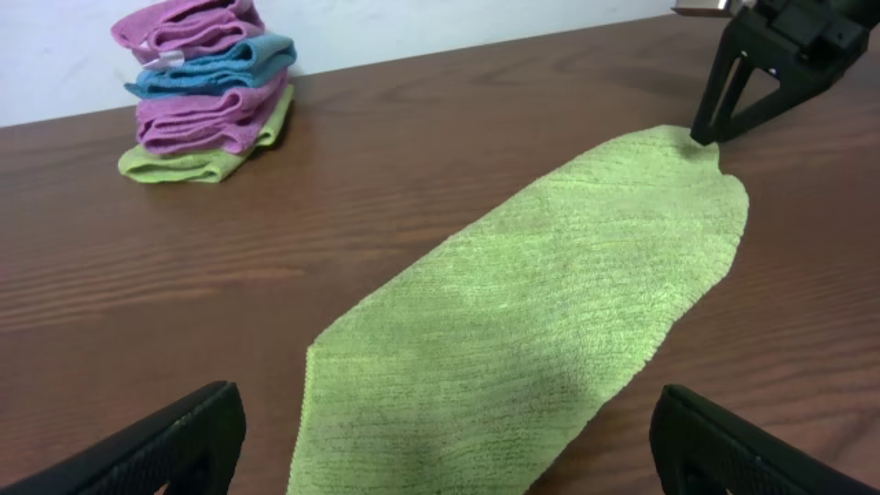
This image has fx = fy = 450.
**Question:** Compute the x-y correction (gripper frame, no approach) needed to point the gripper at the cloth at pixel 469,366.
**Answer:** Move the gripper 16 mm to the right and 98 mm down.

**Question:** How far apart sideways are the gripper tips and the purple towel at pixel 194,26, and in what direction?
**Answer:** Maybe 219 mm to the left.

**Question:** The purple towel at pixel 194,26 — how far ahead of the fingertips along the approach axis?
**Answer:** Around 365 mm to go.

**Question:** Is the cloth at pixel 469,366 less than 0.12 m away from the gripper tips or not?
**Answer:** Nope

